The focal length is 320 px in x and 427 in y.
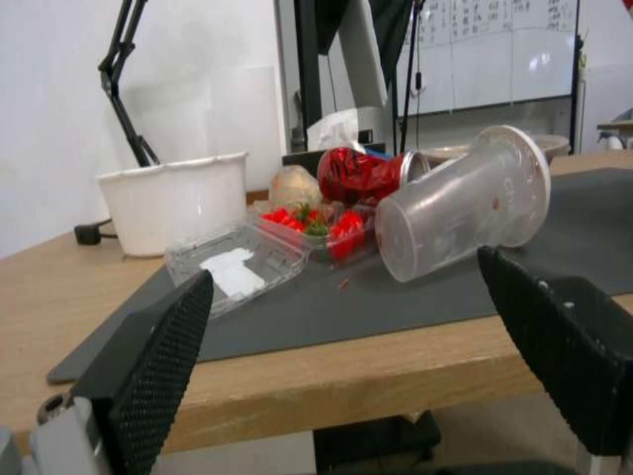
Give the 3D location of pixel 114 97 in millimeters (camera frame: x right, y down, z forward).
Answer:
(-431, -229, 667)

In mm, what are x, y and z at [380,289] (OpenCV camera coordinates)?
(51, 29, 268)

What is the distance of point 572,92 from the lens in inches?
102.82

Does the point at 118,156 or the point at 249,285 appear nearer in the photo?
the point at 249,285

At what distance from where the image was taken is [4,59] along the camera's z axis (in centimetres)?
70.1

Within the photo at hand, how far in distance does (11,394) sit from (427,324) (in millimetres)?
272

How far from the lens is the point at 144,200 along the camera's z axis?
16.02 inches

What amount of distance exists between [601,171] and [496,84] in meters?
2.329

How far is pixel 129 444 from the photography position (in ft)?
0.224

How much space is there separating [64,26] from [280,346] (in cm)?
84.1

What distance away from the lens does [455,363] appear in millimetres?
177

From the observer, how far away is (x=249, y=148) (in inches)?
29.42

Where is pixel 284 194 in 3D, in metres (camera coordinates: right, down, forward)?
(-0.053, -0.054, 0.493)

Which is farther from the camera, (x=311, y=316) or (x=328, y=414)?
(x=311, y=316)

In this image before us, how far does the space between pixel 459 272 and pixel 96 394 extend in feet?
0.882

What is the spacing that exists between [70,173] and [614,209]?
1019mm

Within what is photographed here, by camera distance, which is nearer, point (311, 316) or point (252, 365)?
point (252, 365)

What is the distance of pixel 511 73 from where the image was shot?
2.547 metres

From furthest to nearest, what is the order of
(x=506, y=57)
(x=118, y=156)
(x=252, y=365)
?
(x=506, y=57) > (x=118, y=156) > (x=252, y=365)

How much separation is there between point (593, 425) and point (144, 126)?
0.864 metres

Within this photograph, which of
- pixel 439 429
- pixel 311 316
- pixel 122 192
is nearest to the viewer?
pixel 311 316

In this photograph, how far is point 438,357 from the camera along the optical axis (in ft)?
0.603

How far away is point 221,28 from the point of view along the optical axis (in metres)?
0.733
